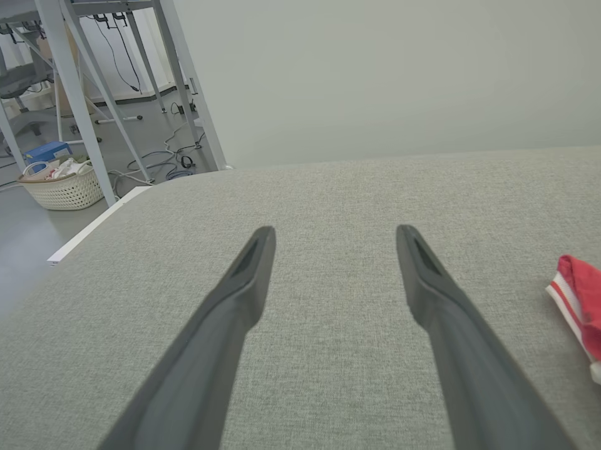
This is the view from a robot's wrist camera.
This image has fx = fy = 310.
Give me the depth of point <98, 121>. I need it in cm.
247.5 centimetres
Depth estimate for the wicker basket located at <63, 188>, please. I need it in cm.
125.6 centimetres
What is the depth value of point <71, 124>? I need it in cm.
229.7 centimetres
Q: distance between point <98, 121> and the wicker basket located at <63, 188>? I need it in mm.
1545 millimetres
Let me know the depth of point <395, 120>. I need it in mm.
626 millimetres
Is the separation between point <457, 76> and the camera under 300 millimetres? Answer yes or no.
no
